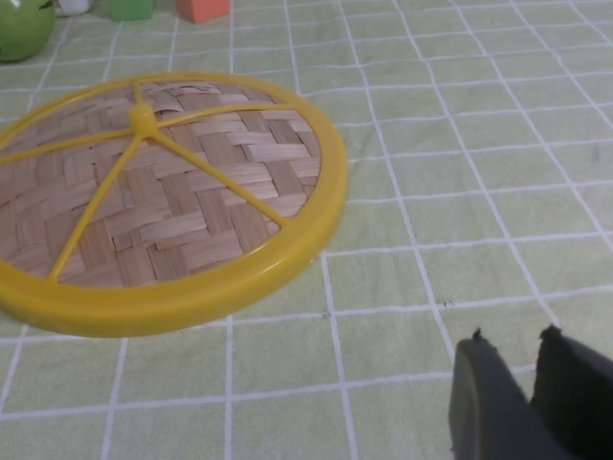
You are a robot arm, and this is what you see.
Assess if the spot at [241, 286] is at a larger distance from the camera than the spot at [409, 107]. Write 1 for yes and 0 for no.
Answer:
0
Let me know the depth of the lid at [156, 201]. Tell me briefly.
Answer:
About 12.1in from the camera.
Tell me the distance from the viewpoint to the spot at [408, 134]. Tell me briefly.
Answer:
Roughly 15.3in from the viewpoint.
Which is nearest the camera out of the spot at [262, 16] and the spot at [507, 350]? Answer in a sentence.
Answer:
It's the spot at [507, 350].
